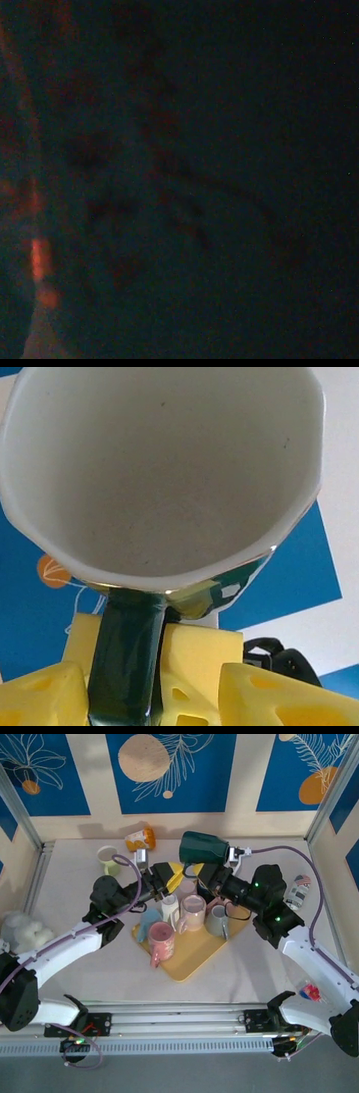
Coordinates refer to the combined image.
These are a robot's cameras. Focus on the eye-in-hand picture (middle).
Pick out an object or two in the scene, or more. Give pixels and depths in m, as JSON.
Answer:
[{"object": "dark glossy handle", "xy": [125, 667], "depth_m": 0.100}, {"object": "white mug", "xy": [154, 441], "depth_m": 0.145}]

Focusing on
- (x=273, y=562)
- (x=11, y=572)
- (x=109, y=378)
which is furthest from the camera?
(x=273, y=562)

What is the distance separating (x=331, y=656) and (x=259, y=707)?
0.754m

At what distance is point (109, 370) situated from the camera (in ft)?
0.395

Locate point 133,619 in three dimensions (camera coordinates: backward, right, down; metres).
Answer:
(-0.106, -0.012, 0.019)

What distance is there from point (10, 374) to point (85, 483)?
628 millimetres

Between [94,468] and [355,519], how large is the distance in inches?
27.92

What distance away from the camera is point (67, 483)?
131 mm

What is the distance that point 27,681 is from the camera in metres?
0.079

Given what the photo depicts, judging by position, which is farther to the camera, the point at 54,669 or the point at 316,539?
the point at 316,539

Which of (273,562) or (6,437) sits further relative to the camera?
(273,562)

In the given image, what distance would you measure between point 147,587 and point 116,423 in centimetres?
7.1

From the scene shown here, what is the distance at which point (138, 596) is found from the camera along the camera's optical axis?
104 millimetres

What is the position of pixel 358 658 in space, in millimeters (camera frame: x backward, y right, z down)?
(-766, 325, 205)

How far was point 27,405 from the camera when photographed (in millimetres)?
108

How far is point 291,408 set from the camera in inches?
4.01

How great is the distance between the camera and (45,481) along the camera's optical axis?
0.389 ft

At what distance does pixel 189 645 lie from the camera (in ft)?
0.434
